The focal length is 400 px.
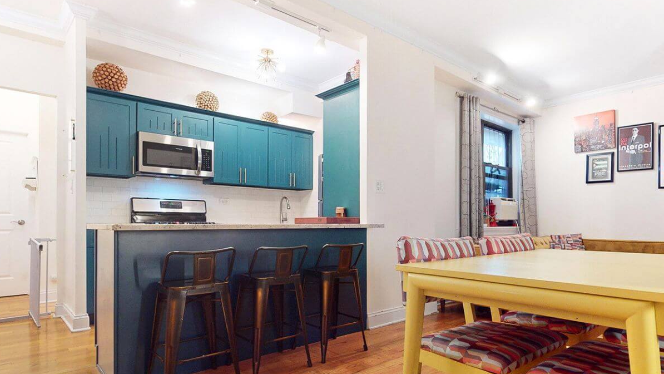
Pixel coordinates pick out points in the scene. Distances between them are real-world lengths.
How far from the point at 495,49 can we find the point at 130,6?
3634 mm

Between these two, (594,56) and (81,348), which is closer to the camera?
(81,348)

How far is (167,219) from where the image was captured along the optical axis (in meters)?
4.97

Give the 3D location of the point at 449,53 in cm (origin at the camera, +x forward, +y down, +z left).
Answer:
(453, -149, -136)

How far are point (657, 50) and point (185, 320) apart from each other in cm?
528

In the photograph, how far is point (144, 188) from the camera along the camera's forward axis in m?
4.94

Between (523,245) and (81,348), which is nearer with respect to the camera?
(523,245)

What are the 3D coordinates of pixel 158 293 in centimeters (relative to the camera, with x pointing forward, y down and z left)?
(243, 63, 98)

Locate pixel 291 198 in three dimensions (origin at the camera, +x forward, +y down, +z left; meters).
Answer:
(6.10, 0.20, 0.55)

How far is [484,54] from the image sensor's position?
4.52 metres

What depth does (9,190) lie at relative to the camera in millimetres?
5815

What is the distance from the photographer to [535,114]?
5.79m

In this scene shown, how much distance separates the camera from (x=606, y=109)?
519 cm

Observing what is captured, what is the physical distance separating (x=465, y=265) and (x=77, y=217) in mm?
3692

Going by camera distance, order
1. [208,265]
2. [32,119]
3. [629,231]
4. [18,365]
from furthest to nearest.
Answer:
1. [32,119]
2. [629,231]
3. [18,365]
4. [208,265]

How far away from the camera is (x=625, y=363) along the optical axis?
3.74 ft

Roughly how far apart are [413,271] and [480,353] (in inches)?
15.1

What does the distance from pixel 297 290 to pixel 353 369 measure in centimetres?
64

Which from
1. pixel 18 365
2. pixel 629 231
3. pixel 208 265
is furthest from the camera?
pixel 629 231

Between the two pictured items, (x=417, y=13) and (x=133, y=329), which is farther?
(x=417, y=13)

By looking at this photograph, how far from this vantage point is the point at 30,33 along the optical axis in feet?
14.1

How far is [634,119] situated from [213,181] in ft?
18.0

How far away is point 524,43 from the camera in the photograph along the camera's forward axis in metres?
4.21
